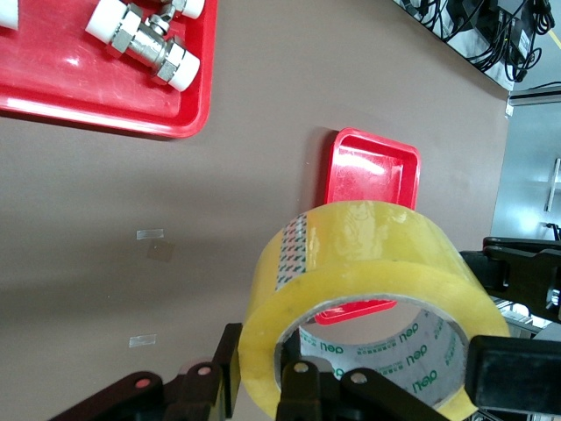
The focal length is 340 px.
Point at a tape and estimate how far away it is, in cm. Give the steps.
Pixel: (345, 252)
Endpoints: (248, 308), (499, 312)
Span in the image = sqrt((499 - 248)**2 + (312 - 308)**2) = 251 px
Physical span ~ 9.1 cm
Distance = focal length * physical span / span in the image = 340 * 9.1 / 251 = 12.3 cm
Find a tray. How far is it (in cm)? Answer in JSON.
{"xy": [59, 74], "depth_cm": 32.3}
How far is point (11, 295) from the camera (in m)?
0.326
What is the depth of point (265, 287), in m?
0.132
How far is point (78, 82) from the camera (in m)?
0.333
